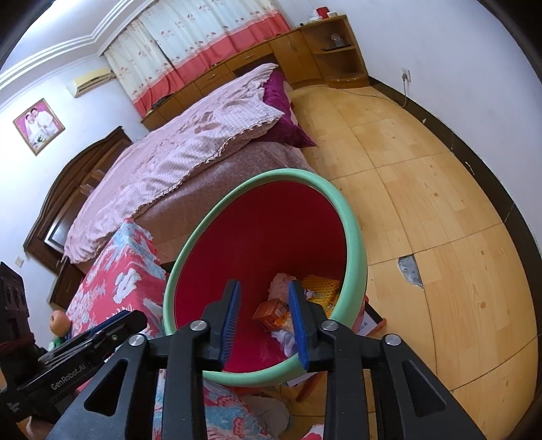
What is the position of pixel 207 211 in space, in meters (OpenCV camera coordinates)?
(-0.200, -0.070, 0.688)

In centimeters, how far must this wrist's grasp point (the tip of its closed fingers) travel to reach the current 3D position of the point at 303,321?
4.7

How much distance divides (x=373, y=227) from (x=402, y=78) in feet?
3.643

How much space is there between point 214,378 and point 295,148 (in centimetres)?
63.4

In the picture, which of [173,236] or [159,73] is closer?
[173,236]

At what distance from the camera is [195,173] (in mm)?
620

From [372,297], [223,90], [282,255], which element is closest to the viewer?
[282,255]

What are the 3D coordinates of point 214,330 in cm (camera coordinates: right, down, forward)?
(-2.1, 4.1, 7.7)

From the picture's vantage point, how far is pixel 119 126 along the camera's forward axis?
2.178m

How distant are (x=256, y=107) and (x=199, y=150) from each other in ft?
0.742

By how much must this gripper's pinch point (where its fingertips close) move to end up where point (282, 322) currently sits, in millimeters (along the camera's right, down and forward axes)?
(26, 125, 217)

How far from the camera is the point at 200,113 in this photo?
1.175m

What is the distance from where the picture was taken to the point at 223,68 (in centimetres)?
209.3

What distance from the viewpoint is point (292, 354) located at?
1.031 feet

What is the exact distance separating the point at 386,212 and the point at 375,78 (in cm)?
151.8

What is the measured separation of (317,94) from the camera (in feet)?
5.953

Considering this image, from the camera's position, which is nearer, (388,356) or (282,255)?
(388,356)

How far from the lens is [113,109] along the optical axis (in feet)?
6.868

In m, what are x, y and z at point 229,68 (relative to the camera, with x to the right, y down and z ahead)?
(-0.482, -2.135, 2.087)

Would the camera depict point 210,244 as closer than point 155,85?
Yes

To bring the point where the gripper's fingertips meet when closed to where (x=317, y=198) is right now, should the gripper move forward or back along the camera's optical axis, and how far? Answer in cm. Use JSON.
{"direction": "forward", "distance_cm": 9.8}

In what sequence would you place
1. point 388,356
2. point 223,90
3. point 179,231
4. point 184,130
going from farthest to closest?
point 223,90 → point 184,130 → point 179,231 → point 388,356

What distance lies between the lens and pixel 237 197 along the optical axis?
0.951 ft

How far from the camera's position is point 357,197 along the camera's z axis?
862mm

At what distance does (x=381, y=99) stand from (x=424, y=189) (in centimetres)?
111.6

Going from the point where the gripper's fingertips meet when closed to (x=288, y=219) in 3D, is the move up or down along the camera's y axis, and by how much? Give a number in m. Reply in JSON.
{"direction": "up", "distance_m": 0.054}

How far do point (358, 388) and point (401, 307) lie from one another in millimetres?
648
